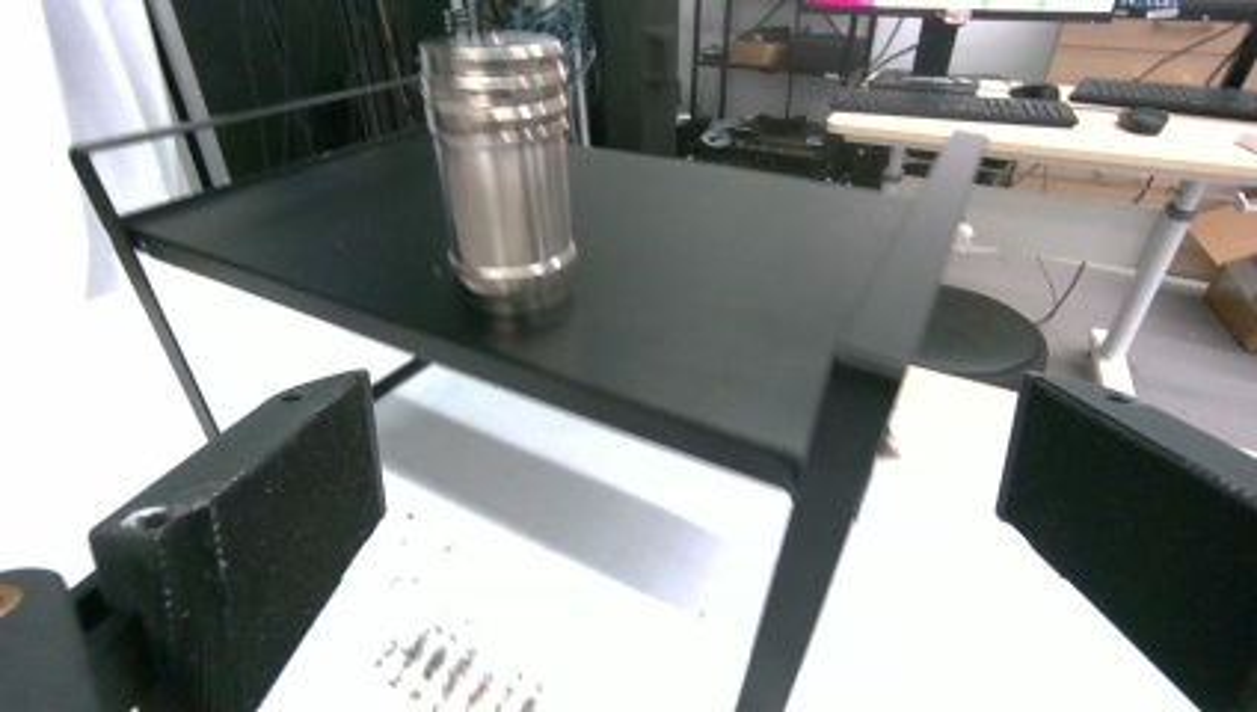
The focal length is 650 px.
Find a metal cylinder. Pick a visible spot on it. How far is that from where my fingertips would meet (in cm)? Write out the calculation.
Where the fingertips would meet: at (679, 391), depth ≈ 11.2 cm
Metal cylinder: at (496, 78), depth ≈ 17.0 cm
Forward = object depth - fingertip depth = 17.0 - 11.2 = 5.8 cm
Right of the fingertips ≈ -4.4 cm
Down from the fingertips ≈ -7.9 cm
Total distance = √(forward² + right² + down²) = √(5.8² + (-4.4)² + (-7.9)²) = 10.7 cm
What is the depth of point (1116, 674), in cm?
25.8
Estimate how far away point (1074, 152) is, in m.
1.010
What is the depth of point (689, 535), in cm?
32.0
